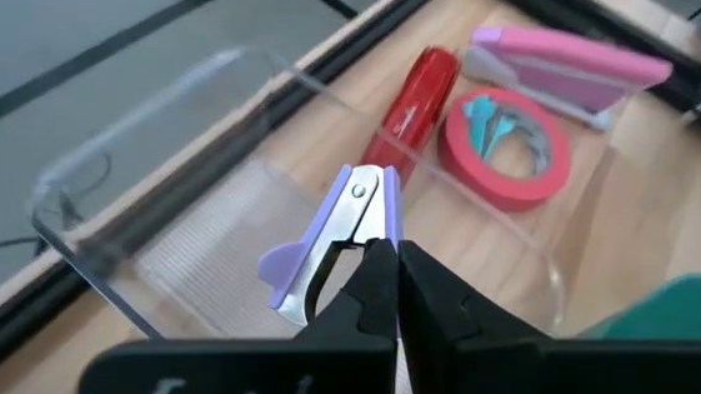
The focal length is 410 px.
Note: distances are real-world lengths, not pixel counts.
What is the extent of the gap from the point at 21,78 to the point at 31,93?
59mm

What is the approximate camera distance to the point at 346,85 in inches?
14.98

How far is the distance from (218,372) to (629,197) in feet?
1.449

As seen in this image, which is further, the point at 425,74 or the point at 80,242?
the point at 425,74

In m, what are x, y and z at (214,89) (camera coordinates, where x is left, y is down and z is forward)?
(0.084, -0.066, 0.250)

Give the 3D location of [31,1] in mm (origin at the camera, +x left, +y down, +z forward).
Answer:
(1071, -656, 1367)

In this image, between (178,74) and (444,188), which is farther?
(178,74)

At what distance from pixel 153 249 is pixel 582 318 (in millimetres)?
325

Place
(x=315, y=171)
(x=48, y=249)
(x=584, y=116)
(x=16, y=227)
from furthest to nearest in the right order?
(x=16, y=227) > (x=584, y=116) > (x=315, y=171) > (x=48, y=249)

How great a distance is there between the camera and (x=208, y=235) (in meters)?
0.291

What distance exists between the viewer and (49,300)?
0.800 feet

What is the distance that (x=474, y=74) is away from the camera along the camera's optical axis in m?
0.406

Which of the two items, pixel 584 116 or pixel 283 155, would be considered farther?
pixel 584 116

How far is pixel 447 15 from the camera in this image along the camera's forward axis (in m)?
0.453

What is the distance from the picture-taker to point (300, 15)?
1.608m

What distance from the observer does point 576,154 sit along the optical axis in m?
0.391

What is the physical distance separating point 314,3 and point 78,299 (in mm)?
1645

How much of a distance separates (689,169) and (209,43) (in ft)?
4.767

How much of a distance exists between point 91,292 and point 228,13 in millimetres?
1522

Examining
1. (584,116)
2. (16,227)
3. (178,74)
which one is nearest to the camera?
(584,116)

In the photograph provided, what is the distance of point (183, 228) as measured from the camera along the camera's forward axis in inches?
11.41

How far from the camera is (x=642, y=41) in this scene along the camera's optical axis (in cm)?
47.4

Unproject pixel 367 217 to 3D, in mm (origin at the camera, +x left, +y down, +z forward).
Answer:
(-5, 6, 126)
